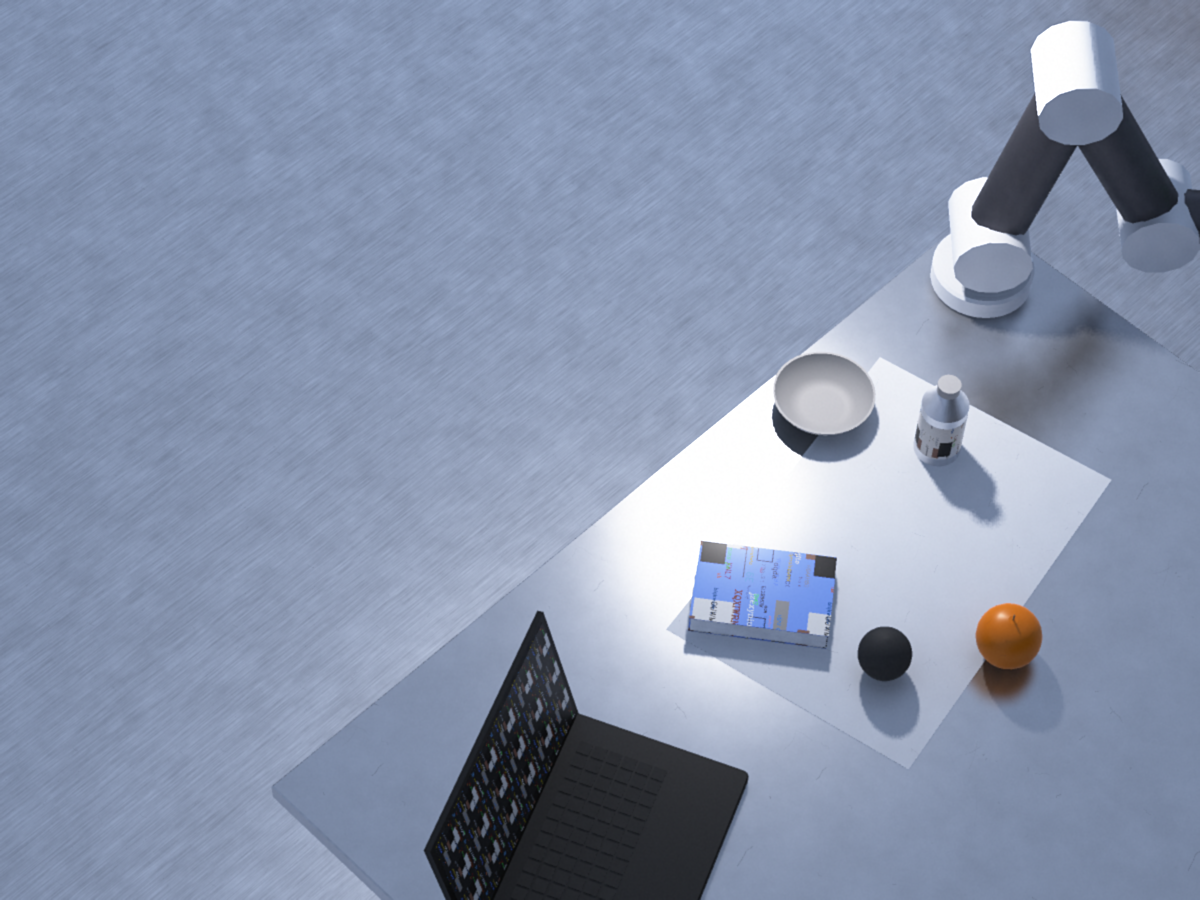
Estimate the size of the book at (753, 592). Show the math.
True size ~ 17.1 cm
Opposite edges: (694, 585), (831, 603)
Size in pixels = sqrt((831 - 694)**2 + (603 - 585)**2) = 138 px
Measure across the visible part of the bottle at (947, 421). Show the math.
True size ~ 6.0 cm
Opposite edges: (919, 415), (965, 425)
Size in pixels = sqrt((965 - 919)**2 + (425 - 415)**2) = 47 px
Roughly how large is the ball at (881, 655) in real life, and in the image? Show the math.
True size ~ 6.6 cm
Opposite edges: (865, 672), (903, 634)
Size in pixels = sqrt((903 - 865)**2 + (672 - 634)**2) = 54 px
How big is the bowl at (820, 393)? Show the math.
True size ~ 13.3 cm
Opposite edges: (773, 393), (875, 393)
Size in pixels = 875 - 773 = 102 px
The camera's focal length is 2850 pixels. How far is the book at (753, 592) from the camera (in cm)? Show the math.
Distance from the camera = focal length * true size / size in pixels = 2850 * 17.1 / 138 = 353.2 cm
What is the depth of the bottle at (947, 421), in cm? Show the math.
Distance from the camera = focal length * true size / size in pixels = 2850 * 6.0 / 47 = 363.8 cm
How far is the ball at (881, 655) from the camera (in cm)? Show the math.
Distance from the camera = focal length * true size / size in pixels = 2850 * 6.6 / 54 = 348.3 cm
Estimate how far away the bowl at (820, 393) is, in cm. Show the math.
Distance from the camera = focal length * true size / size in pixels = 2850 * 13.3 / 102 = 371.6 cm
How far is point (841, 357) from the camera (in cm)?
375.0
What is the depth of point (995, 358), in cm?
379.7
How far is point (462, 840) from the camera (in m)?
3.19
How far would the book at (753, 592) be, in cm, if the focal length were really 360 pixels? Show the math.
Distance from the camera = focal length * true size / size in pixels = 360 * 17.1 / 138 = 44.6 cm
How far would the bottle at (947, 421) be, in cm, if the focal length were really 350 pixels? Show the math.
Distance from the camera = focal length * true size / size in pixels = 350 * 6.0 / 47 = 44.7 cm
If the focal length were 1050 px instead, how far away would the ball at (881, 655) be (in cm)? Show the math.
Distance from the camera = focal length * true size / size in pixels = 1050 * 6.6 / 54 = 128.3 cm
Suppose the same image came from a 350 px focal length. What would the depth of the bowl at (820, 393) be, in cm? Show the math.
Distance from the camera = focal length * true size / size in pixels = 350 * 13.3 / 102 = 45.6 cm
